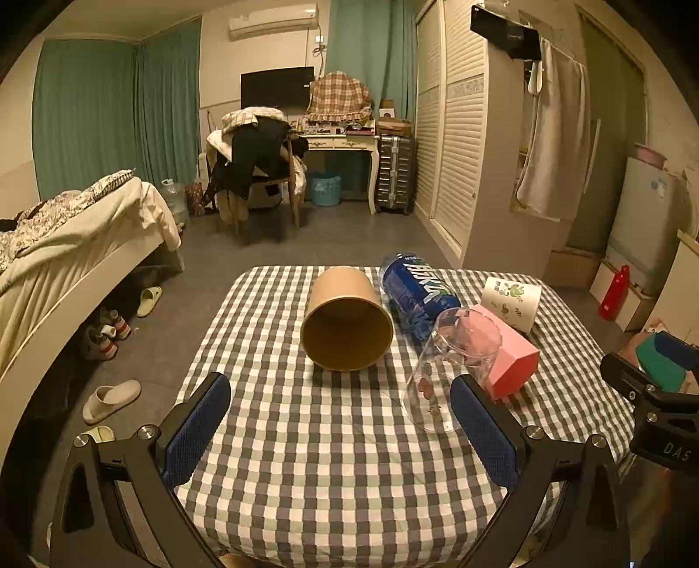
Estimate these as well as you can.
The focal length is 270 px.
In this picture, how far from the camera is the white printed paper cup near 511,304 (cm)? 30.1 cm.
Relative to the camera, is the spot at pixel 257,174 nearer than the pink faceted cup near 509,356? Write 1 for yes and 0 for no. 0
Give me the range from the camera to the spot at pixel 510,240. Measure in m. 1.227 m.
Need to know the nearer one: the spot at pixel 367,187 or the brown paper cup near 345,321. The brown paper cup near 345,321.
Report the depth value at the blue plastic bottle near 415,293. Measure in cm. 29.1 cm.
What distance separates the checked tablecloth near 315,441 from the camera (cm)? 20.5 cm.
